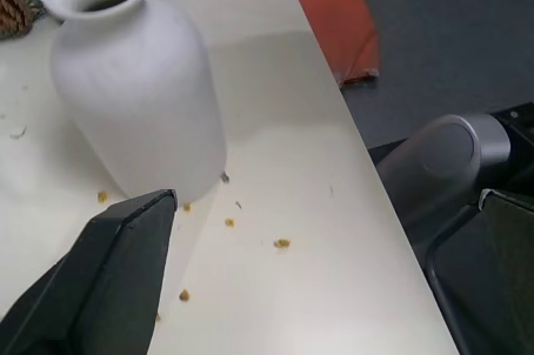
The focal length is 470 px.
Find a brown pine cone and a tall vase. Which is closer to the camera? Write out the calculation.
Brown pine cone: at (6, 12), depth ~ 36.0 cm
Tall vase: at (132, 75), depth ~ 20.3 cm
Comparison: 20.3 < 36.0
Answer: tall vase
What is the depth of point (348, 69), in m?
1.184
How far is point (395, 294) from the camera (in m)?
0.253
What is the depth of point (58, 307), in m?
0.062
